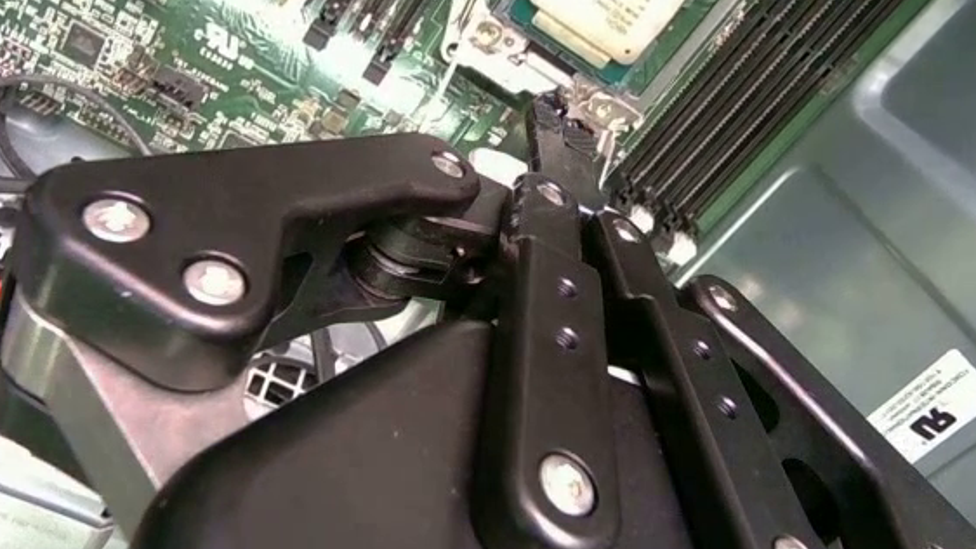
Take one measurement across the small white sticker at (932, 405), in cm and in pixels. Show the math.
Physical size ≈ 1.5 cm
Edges: (912, 380), (954, 433)
Size in the image = √((954 − 912)² + (433 − 380)²) = 68 px
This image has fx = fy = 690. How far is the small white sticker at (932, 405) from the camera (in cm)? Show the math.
Depth = focal length × physical size ÷ size in the image = 690 × 1.5 ÷ 68 = 15.2 cm
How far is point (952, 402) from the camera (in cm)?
15.3
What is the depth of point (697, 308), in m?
0.117
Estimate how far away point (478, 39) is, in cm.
22.0
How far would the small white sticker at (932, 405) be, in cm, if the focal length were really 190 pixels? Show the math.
Depth = focal length × physical size ÷ size in the image = 190 × 1.5 ÷ 68 = 4.2 cm
